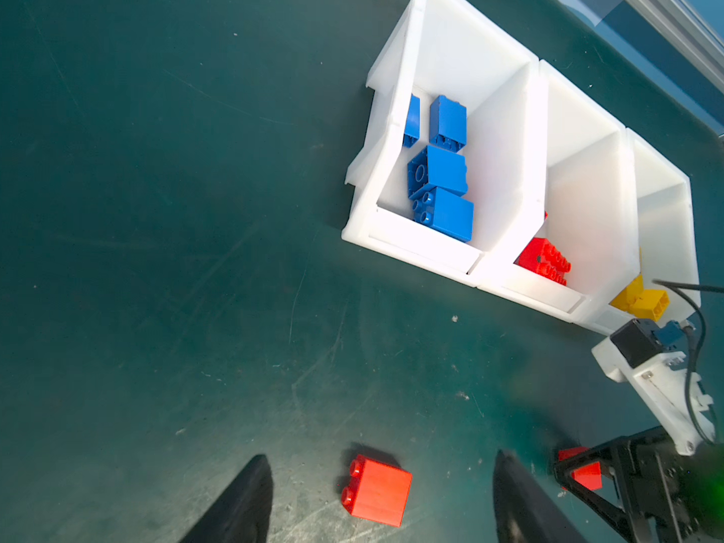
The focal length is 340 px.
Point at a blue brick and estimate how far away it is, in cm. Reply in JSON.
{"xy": [443, 211], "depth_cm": 26.3}
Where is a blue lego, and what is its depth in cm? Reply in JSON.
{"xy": [449, 114], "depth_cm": 30.9}
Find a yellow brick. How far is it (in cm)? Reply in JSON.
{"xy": [650, 305], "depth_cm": 34.5}
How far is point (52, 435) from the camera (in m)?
0.168
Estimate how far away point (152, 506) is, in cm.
18.0
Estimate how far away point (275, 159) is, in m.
0.244
